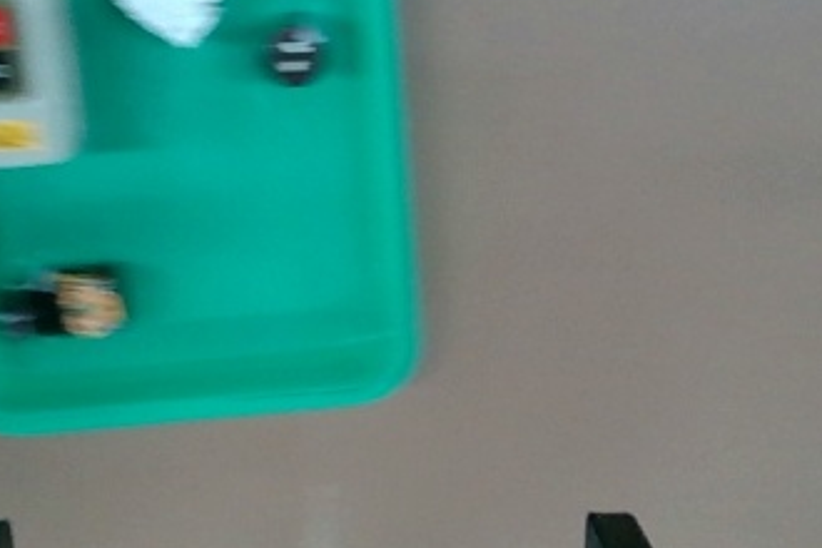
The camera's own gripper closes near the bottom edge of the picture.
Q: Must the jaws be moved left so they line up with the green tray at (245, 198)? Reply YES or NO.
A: YES
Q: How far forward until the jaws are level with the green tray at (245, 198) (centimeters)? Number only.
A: 37.6
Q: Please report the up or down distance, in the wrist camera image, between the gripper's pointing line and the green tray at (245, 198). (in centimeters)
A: up: 1.4
